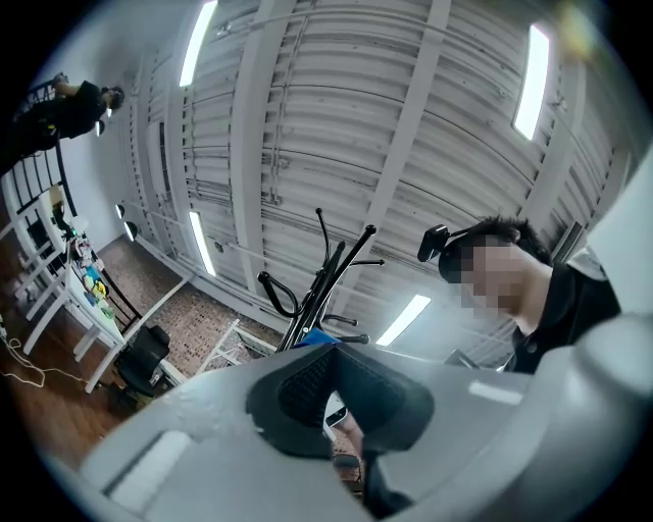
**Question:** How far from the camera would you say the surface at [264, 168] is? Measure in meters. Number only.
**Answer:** 1.69

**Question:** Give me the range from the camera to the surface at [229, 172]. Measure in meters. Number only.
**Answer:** 1.81

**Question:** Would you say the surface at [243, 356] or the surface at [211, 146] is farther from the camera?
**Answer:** surface at [243, 356]

